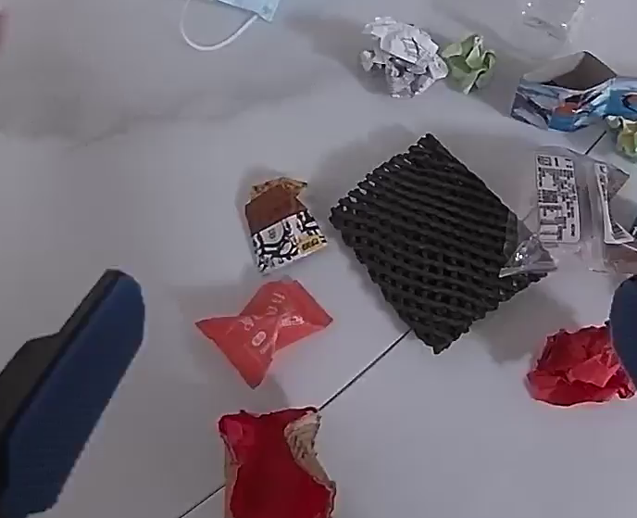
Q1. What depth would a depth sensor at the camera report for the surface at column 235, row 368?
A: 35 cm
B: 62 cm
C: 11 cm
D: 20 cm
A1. A: 35 cm

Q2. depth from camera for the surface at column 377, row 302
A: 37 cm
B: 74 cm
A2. A: 37 cm

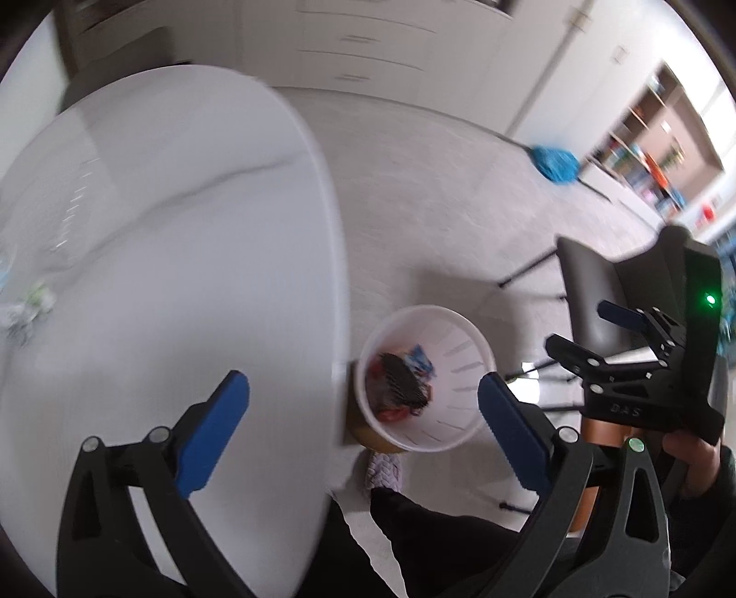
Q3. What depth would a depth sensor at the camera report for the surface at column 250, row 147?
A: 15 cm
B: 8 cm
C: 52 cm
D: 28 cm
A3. D: 28 cm

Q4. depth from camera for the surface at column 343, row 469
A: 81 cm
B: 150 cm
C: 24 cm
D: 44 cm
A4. A: 81 cm

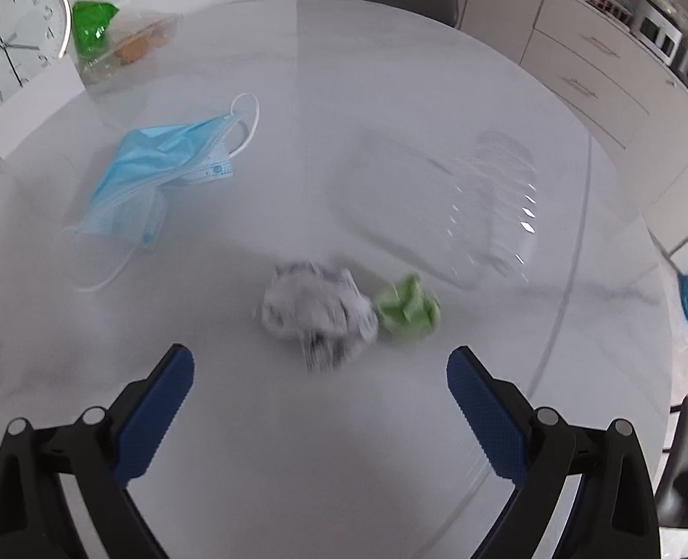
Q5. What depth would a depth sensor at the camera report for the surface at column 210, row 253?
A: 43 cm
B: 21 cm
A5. B: 21 cm

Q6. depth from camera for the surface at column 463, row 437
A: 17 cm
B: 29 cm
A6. A: 17 cm

